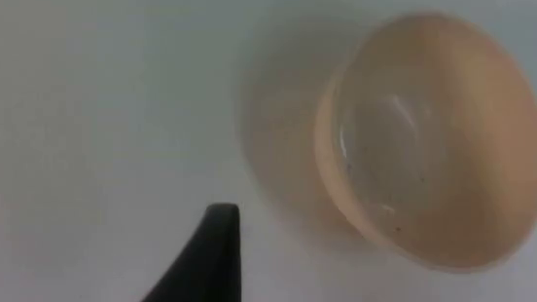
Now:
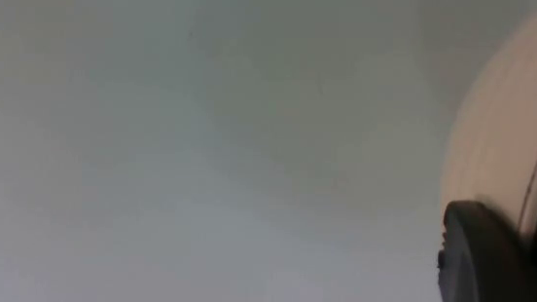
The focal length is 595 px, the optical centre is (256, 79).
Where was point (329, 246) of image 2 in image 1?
[128, 228]
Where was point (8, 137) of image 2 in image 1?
out of view
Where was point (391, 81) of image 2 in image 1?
[151, 101]
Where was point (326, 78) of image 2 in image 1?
[103, 106]
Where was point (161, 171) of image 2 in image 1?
out of view
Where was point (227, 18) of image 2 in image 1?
[20, 75]
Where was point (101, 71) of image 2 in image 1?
out of view
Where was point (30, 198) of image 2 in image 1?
out of view
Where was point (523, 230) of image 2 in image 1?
on the gripper
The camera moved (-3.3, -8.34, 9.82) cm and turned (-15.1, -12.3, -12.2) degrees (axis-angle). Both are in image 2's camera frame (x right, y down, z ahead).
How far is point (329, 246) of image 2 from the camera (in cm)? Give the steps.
In image 1: (128, 228)
Lens distortion: small
Corrected for the turn = (128, 228) rotated by (15.1, 12.3, 12.2) degrees = (248, 52)
Disparity in y = 52 - 246 = -194 px
Pixels from centre = 52 - 79 = -27 px
Depth = (focal length * move down - pixels from centre * move ahead) / disparity = (595 * (-8.34) - (-27) * 9.82) / (-194) = (-4962.3 - (-265.14)) / (-194) = -4697.16 / (-194) = 24.2 cm
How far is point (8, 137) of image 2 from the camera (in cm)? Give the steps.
In image 1: out of view, so can't triangulate
Depth ~ 21.4 cm
